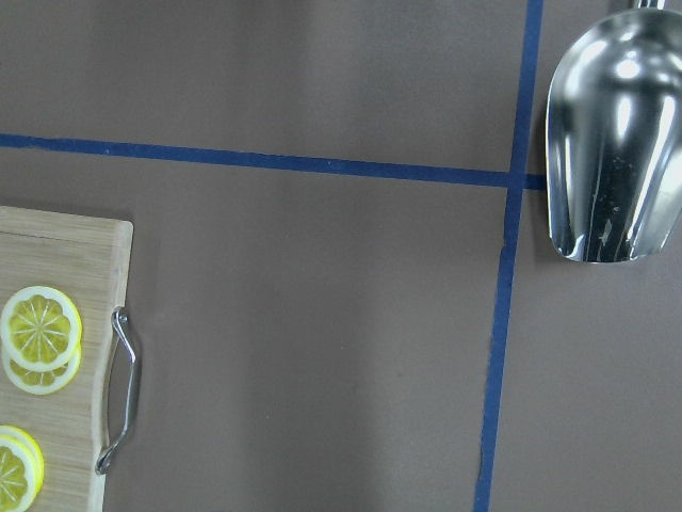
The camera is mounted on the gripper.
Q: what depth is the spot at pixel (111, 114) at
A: 14 inches
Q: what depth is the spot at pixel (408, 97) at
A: 13 inches
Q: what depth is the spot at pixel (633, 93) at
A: 11 inches
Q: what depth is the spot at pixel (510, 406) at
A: 13 inches
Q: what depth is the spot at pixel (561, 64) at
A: 12 inches
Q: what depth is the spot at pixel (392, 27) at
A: 13 inches
